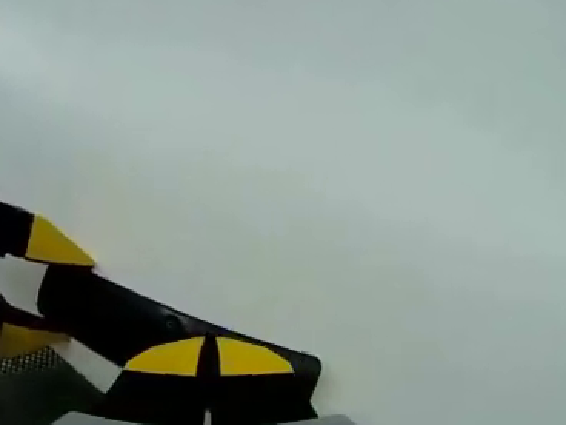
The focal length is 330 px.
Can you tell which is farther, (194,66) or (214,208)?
(194,66)

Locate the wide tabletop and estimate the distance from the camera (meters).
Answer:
[328,63], 0.169 meters

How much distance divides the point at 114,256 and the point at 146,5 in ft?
0.664

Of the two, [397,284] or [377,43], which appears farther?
[377,43]

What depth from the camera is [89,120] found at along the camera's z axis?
0.182m

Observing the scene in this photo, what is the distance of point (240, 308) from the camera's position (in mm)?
141

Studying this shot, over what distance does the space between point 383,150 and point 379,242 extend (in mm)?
44

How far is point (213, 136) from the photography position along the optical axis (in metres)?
0.166

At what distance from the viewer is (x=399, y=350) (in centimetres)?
12.8

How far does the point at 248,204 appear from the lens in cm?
15.4

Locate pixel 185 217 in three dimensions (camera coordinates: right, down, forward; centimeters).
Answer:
(-4.8, 0.3, 15.6)

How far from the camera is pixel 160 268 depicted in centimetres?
15.0

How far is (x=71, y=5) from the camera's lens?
234 mm

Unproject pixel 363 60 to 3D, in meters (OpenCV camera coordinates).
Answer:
(0.049, -0.083, 0.166)

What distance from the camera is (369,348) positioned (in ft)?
0.426

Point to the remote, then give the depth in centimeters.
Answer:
(116, 317), 13.4 centimeters

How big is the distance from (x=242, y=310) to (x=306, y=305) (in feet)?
0.094

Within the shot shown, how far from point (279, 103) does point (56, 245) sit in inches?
5.30

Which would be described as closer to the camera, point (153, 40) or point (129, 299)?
point (129, 299)
